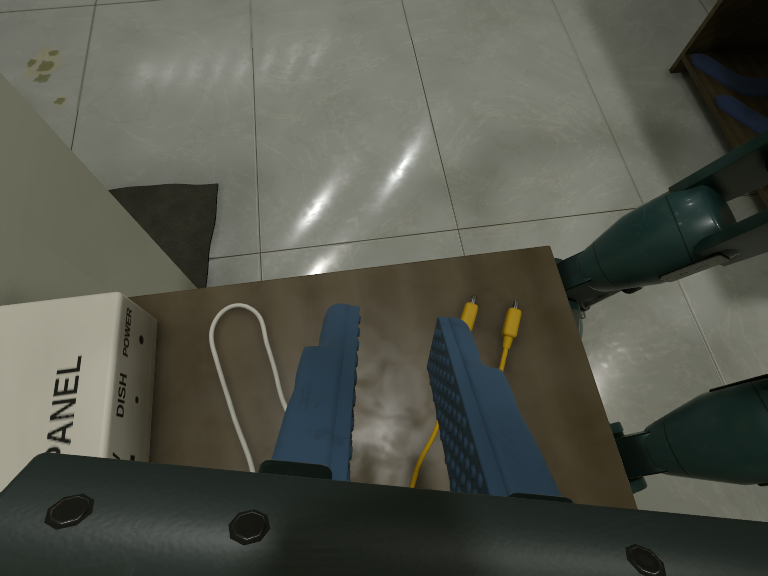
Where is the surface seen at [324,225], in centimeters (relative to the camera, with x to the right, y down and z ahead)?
(-18.2, -19.1, 137.0)

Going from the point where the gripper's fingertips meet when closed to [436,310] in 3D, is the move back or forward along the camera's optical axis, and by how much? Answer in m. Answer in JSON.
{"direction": "forward", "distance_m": 0.255}

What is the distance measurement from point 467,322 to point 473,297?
26 mm

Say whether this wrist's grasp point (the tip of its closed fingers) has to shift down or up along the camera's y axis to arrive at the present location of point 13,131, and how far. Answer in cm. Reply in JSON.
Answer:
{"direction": "up", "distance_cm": 17.2}

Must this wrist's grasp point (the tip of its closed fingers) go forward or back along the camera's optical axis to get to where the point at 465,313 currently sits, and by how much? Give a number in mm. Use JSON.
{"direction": "forward", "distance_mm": 242}

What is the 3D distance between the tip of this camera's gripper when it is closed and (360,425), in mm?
235

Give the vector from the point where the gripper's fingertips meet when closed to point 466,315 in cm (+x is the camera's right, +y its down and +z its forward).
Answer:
(6.9, 0.8, 24.1)

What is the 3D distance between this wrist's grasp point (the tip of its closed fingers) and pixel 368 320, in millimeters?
251

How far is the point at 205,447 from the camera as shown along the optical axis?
14.06 inches

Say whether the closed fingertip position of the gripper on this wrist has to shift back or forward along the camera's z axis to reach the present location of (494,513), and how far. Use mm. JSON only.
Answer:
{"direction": "back", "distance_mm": 91}

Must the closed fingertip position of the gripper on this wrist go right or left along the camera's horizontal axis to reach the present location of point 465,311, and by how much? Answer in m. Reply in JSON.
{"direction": "right", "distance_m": 0.068}

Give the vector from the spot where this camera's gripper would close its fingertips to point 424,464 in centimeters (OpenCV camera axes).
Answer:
(2.9, 12.3, 20.3)

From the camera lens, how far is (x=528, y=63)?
166.4cm

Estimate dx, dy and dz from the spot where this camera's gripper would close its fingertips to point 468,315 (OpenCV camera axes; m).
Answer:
(0.071, 0.008, 0.241)

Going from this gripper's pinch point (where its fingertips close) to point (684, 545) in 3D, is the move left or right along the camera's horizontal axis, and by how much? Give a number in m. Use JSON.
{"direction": "right", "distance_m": 0.037}

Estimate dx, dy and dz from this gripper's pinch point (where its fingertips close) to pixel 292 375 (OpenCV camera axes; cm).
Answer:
(-8.1, 5.8, 23.0)

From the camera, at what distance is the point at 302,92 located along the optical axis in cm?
158.9

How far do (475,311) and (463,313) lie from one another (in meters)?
0.01

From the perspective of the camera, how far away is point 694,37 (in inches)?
60.14
